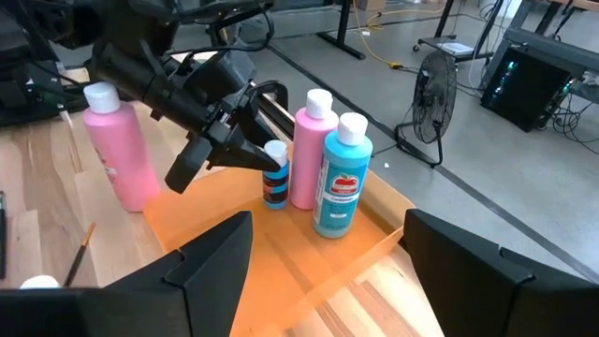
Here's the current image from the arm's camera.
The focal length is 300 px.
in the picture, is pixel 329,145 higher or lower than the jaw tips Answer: higher
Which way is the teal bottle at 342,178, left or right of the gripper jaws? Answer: right
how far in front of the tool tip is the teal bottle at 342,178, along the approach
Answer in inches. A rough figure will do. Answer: ~8in
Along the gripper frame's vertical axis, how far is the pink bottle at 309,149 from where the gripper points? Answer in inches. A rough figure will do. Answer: 2in down
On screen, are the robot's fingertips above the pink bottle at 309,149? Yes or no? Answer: no
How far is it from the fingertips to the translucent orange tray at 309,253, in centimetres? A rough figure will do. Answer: ~27cm
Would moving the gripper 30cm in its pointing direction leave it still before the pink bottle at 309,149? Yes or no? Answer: no
